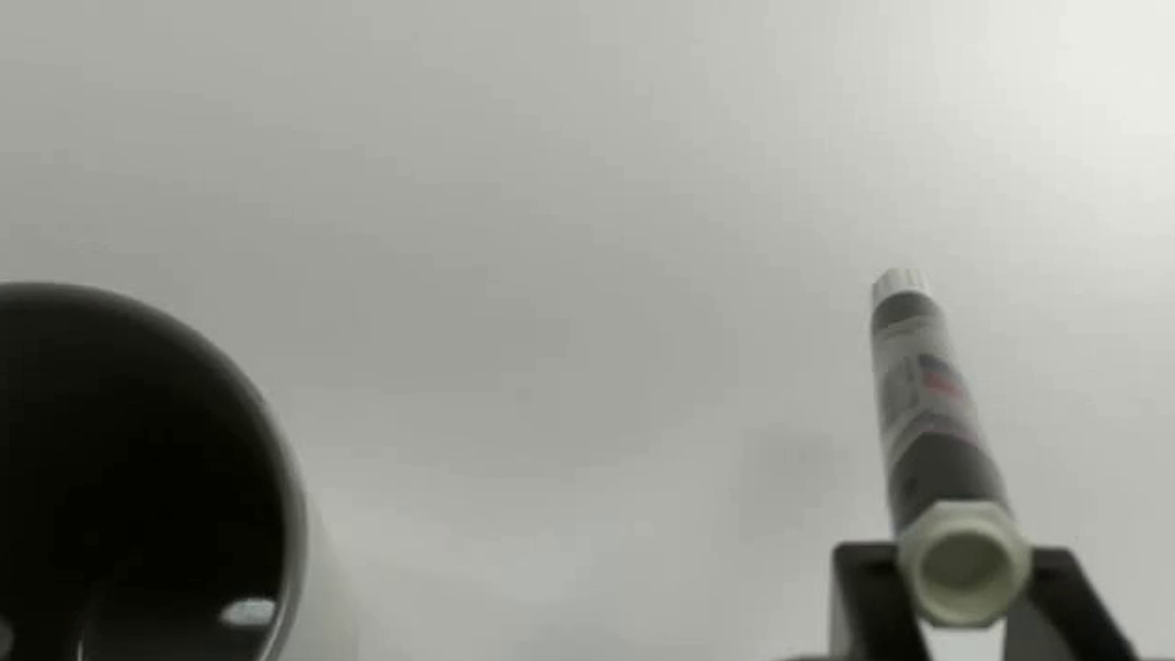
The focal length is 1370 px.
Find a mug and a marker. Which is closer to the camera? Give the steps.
Mug: at (34, 613), depth ≈ 29.5 cm
Marker: at (954, 526), depth ≈ 16.1 cm
Comparison: 16.1 < 29.5
Closer to the camera: marker
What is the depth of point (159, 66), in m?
0.360
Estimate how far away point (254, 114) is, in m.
0.360
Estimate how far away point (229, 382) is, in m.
0.213
